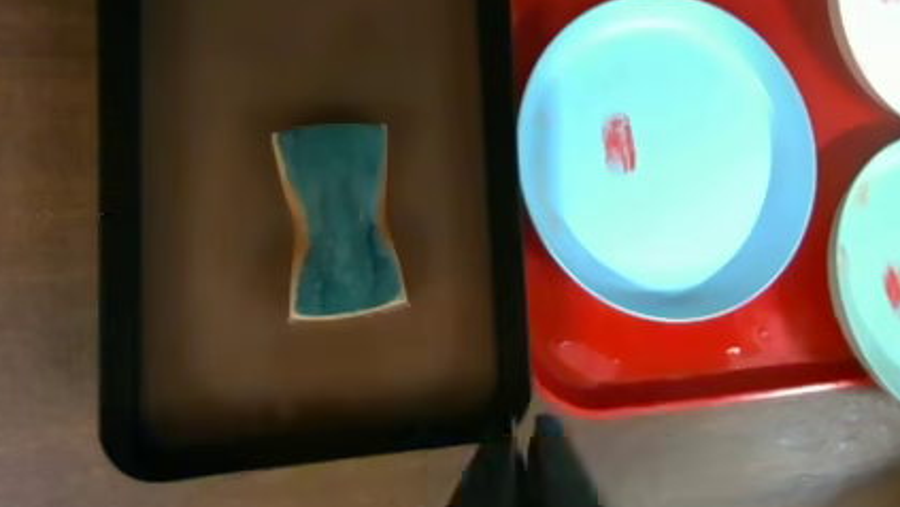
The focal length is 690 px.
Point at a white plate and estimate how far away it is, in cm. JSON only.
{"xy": [664, 133], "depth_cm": 40.8}
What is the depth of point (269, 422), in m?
0.332
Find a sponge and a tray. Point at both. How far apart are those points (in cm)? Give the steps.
Sponge: at (328, 154), depth ≈ 32.3 cm
Tray: at (254, 43), depth ≈ 35.0 cm
Offset in the image plane ≈ 7.4 cm
Depth offset = 35.0 - 32.3 = 2.7 cm
Total distance = √(offset in the image plane² + depth offset²) = √(7.4² + 2.7²) = 7.9 cm
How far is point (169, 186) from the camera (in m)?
0.331
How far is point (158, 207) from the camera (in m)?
0.329
